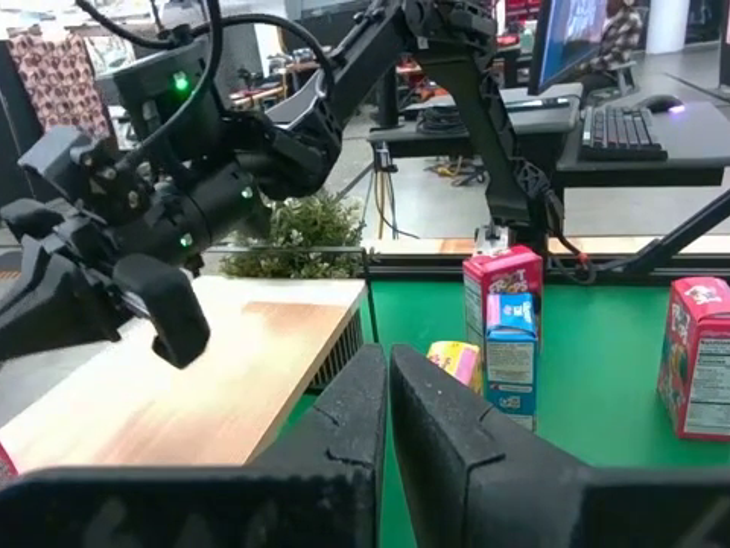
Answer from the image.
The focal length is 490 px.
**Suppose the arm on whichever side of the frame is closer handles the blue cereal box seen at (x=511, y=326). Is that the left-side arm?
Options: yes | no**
no

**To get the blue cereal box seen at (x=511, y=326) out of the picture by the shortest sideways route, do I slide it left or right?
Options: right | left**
right

